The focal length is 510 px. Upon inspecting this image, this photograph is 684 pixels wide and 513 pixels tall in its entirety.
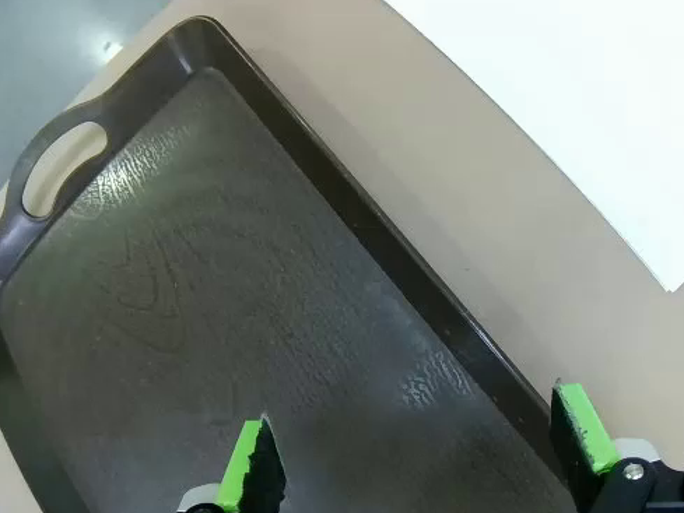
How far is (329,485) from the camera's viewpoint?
0.789 ft

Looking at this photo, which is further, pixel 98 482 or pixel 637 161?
pixel 98 482

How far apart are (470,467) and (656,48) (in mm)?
250

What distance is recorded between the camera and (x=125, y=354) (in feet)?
0.918

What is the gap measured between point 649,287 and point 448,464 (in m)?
0.133

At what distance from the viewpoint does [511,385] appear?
21.0cm

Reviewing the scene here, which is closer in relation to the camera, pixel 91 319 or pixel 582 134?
pixel 582 134

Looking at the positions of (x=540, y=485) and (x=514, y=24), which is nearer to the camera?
(x=540, y=485)

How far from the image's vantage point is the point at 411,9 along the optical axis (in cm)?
26.9

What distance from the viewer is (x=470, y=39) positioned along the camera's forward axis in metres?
0.258

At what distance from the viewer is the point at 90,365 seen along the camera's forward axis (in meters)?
0.286

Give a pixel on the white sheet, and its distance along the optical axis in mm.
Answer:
(590, 58), 239 mm

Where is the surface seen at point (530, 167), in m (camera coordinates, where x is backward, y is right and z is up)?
(-0.241, 0.095, 0.045)

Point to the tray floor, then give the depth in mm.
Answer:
(211, 322), 268 mm

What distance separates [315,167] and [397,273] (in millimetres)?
70

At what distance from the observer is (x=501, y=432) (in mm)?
222

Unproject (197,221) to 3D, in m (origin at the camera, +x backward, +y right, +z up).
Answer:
(-0.278, -0.082, 0.019)

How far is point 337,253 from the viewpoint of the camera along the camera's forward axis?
25.4 cm

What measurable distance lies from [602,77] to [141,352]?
303mm
